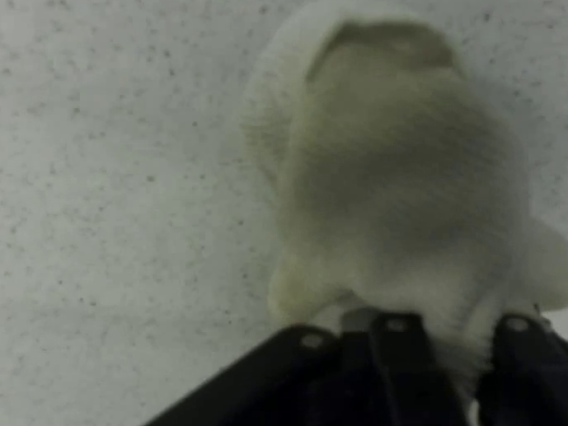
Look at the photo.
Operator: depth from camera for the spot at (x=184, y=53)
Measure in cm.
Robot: Roughly 16.7 cm.
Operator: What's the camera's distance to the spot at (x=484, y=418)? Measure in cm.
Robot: Roughly 12.8 cm from the viewpoint.
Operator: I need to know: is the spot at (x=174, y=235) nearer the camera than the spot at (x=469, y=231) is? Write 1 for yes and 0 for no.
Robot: 0
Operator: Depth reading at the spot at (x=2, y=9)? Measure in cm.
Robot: About 15.3 cm from the camera.
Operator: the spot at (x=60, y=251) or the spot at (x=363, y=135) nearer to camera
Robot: I'd say the spot at (x=363, y=135).
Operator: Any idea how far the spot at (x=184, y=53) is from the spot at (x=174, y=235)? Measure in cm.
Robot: Straight line: 6.7 cm.
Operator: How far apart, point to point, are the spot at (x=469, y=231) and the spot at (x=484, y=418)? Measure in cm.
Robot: About 4.1 cm, straight-line.
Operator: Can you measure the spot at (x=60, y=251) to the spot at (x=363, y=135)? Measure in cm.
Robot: approx 12.0 cm
